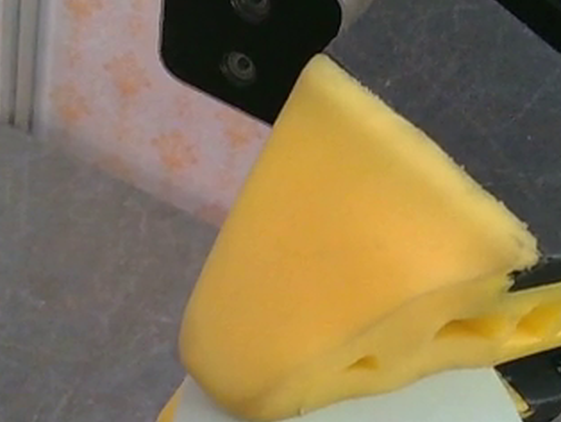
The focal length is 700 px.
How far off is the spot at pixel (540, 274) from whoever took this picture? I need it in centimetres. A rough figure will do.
7 centimetres
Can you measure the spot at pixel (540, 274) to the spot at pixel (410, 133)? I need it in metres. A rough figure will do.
0.02 metres
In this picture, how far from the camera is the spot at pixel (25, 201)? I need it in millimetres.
723 millimetres
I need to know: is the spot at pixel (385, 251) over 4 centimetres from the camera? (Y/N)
Y
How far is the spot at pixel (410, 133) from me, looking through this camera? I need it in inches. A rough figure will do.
3 inches
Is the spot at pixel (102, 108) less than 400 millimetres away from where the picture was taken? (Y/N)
N
